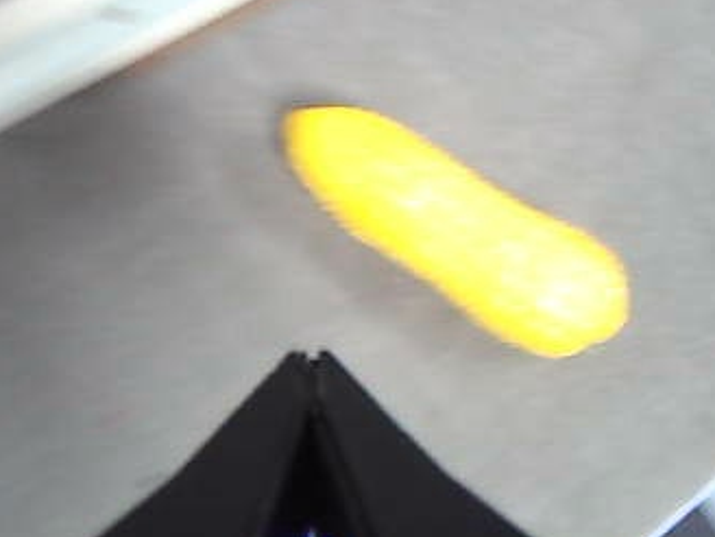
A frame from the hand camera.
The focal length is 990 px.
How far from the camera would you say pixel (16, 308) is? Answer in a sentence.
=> Seen from the camera, pixel (16, 308) lies at a depth of 348 millimeters.
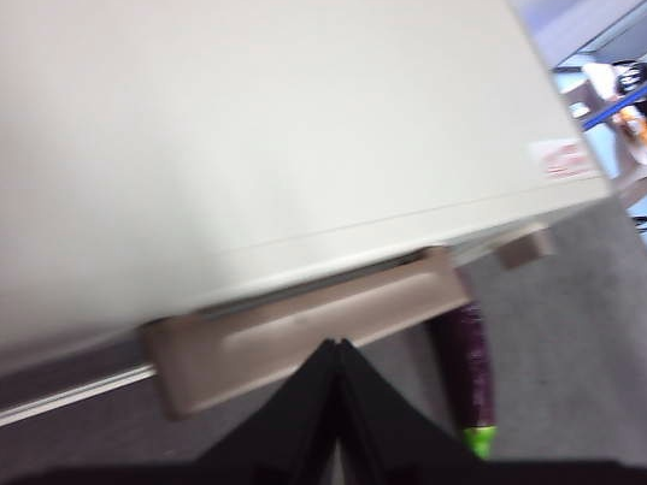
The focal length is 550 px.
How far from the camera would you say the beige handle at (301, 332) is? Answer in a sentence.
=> Seen from the camera, the beige handle at (301, 332) lies at a depth of 177 millimeters.
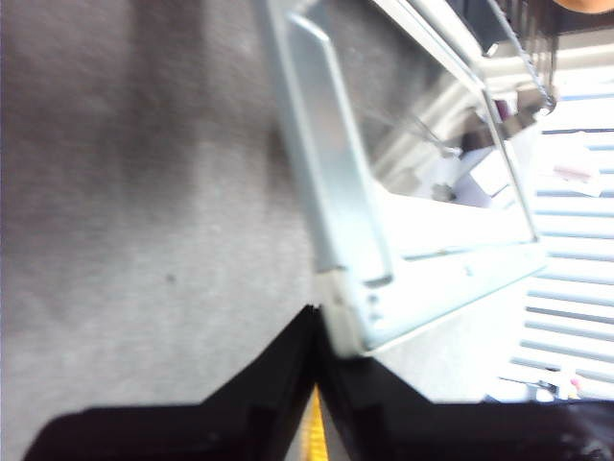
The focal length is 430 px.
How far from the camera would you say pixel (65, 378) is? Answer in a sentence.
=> Seen from the camera, pixel (65, 378) lies at a depth of 142 millimeters.
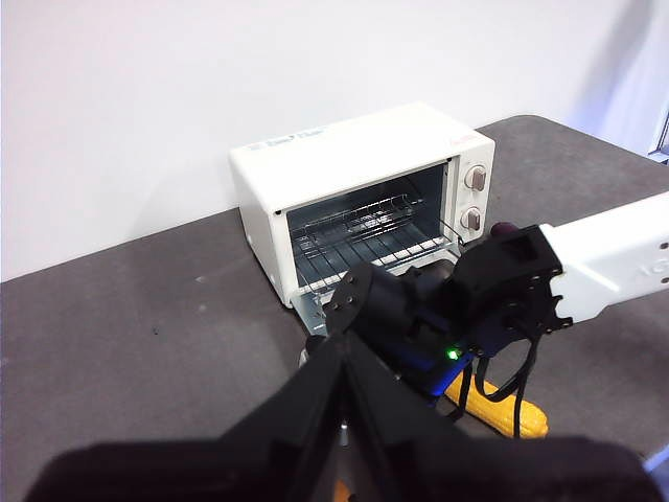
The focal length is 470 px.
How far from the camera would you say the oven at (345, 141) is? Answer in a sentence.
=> Seen from the camera, the oven at (345, 141) lies at a depth of 726 millimeters.
